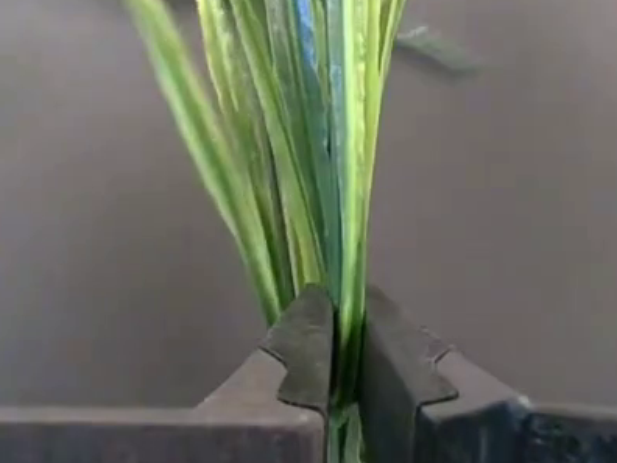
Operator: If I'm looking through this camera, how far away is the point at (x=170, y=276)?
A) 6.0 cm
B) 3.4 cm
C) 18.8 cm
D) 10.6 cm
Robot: C) 18.8 cm
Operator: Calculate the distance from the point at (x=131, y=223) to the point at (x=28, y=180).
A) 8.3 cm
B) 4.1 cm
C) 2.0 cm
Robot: B) 4.1 cm
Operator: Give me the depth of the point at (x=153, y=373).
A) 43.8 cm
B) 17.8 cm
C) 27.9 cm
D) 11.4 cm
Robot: B) 17.8 cm
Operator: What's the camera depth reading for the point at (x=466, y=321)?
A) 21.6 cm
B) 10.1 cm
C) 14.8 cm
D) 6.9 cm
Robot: A) 21.6 cm
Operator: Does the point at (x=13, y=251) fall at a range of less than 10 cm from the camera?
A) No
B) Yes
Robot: A) No
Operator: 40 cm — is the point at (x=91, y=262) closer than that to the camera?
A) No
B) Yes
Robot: B) Yes
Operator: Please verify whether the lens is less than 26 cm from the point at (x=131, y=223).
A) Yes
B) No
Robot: A) Yes
